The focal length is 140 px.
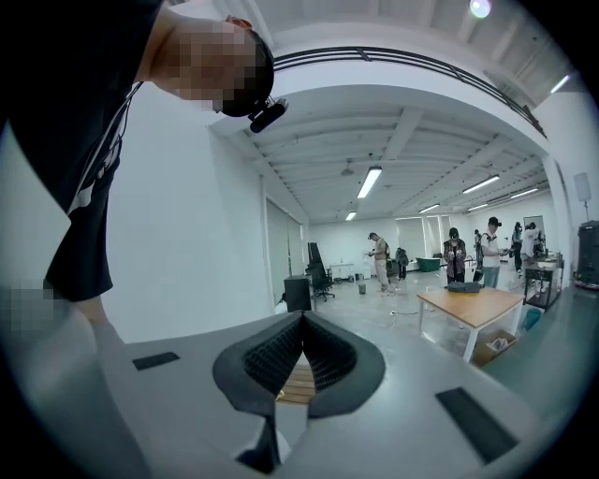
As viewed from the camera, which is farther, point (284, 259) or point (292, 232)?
point (292, 232)

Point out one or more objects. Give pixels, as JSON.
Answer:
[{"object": "table", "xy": [474, 305]}]

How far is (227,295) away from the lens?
1156 mm

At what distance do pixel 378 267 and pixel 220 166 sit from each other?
159.61 inches

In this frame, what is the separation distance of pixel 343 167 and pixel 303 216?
9.002ft

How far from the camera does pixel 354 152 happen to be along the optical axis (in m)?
1.869

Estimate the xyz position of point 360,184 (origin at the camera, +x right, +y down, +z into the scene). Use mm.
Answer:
(1342, -1343, 2958)

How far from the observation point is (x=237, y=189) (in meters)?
1.423

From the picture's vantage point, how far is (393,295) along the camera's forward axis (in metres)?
3.446

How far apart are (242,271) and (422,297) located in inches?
87.92

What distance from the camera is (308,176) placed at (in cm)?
255.5

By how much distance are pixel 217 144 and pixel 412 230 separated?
6.083 metres

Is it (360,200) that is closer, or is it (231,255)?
(231,255)

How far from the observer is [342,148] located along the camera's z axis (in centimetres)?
177.7

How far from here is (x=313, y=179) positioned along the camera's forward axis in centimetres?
266.5

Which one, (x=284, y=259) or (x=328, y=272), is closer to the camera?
(x=284, y=259)

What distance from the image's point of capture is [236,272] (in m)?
1.329

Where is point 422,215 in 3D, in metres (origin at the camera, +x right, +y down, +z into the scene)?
(4.633, -1.064, 4.406)
